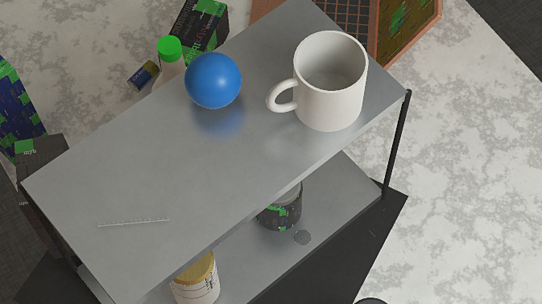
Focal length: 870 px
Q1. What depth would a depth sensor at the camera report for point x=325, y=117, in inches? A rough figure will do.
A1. 39

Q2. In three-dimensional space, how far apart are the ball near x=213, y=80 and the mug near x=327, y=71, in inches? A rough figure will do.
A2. 6

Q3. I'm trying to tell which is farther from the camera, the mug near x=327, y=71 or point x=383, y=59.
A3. point x=383, y=59

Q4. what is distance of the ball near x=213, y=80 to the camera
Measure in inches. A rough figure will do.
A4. 39

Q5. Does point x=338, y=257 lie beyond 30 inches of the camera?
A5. Yes.

